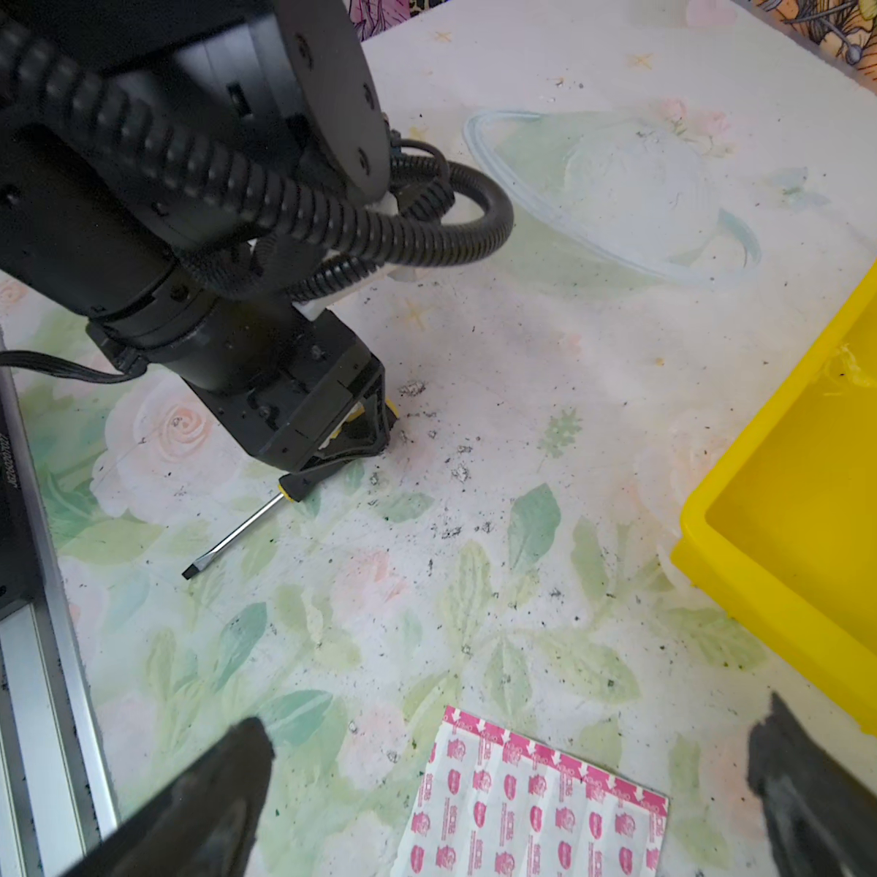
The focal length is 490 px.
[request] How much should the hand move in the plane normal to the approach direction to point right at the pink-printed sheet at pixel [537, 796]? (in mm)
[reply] Shift 15 mm to the right and 161 mm down.
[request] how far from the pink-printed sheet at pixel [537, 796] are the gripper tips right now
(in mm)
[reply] 183 mm from the fingertips.
